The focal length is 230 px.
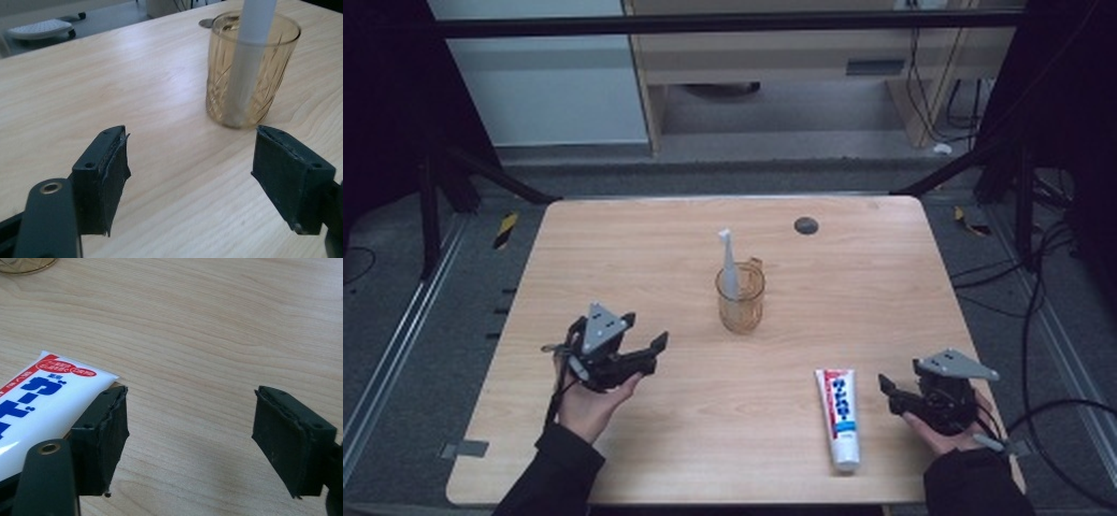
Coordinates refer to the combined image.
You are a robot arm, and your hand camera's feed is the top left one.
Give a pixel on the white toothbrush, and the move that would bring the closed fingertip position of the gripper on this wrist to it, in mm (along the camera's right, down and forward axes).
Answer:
[251, 51], offset (59, -71, 79)

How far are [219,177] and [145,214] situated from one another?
76 millimetres

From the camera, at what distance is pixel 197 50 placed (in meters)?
0.387

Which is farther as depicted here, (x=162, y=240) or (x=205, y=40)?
(x=205, y=40)

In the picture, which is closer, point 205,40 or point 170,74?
point 170,74

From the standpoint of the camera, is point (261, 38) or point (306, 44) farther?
point (306, 44)

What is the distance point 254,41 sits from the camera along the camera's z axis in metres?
0.196

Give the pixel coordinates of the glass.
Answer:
[251, 67]

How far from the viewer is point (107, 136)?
0.291 ft

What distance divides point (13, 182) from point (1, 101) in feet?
0.461

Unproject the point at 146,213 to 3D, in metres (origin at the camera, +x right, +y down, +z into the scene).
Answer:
(-0.021, 0.071, 0.195)

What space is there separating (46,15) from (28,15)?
81mm

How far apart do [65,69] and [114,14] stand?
1822 mm

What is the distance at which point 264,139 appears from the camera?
91 millimetres

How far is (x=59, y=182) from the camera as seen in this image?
0.068 m

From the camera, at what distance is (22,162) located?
232 millimetres

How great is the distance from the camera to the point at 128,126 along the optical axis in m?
0.266

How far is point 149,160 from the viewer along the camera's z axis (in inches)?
9.15

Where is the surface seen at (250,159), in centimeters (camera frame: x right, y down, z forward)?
(7.8, 3.0, 23.2)
